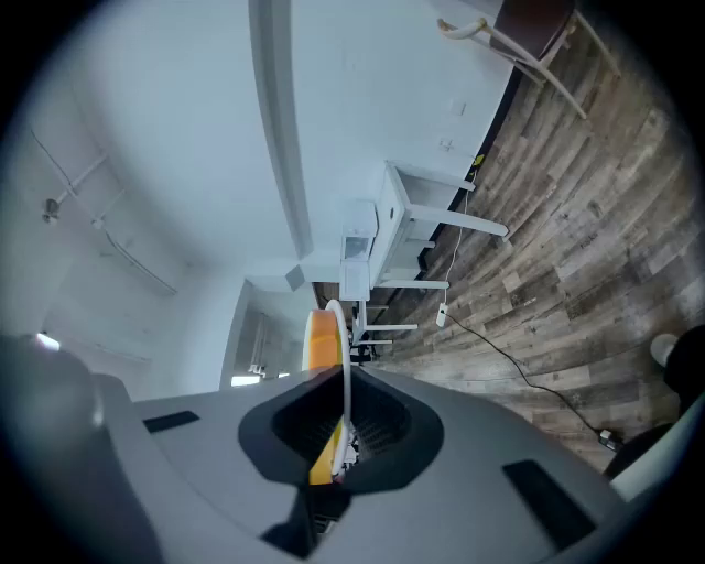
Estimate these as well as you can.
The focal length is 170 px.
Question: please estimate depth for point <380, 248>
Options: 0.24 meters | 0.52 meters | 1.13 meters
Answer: 1.13 meters

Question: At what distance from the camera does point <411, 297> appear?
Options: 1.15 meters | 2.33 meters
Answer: 2.33 meters

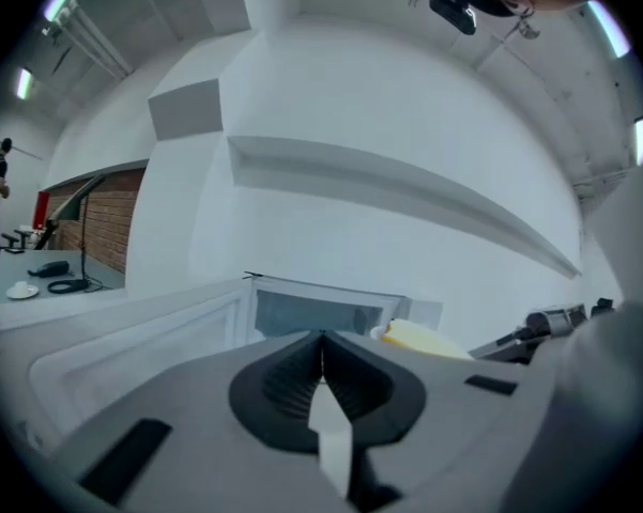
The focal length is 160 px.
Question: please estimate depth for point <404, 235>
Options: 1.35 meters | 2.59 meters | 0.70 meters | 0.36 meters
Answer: 0.70 meters

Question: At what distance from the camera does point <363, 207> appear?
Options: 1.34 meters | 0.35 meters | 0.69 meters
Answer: 0.69 meters

